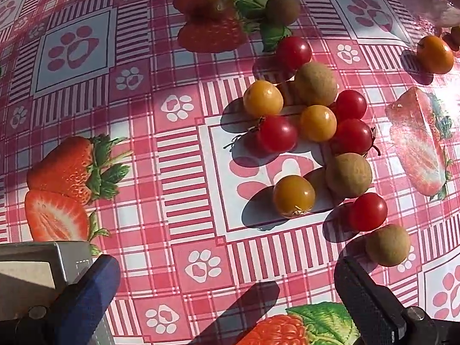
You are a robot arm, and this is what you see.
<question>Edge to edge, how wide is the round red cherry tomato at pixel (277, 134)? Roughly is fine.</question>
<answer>2 cm</answer>
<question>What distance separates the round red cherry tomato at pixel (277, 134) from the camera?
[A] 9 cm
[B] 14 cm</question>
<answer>[B] 14 cm</answer>
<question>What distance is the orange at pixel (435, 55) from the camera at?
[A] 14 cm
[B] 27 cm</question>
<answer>[A] 14 cm</answer>
